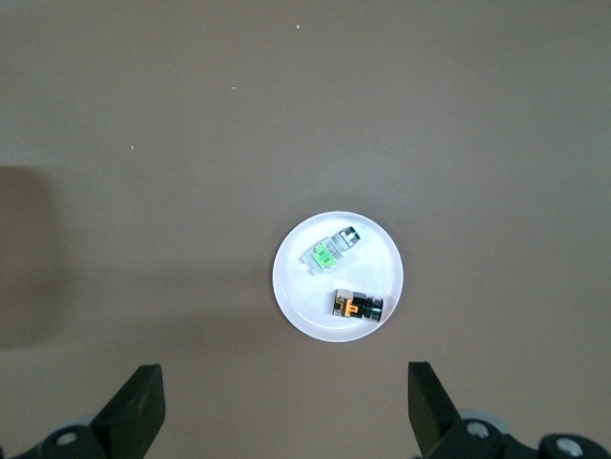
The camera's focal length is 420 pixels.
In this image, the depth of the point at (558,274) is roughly 23.8 in.
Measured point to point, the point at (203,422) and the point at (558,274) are 22.1 in apart.
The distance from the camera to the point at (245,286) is 23.6 in.
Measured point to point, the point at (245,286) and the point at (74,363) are 10.5 in apart.
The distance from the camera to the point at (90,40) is 23.0 in.
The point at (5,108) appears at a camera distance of 23.1 in.
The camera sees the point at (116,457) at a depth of 4.6 in.
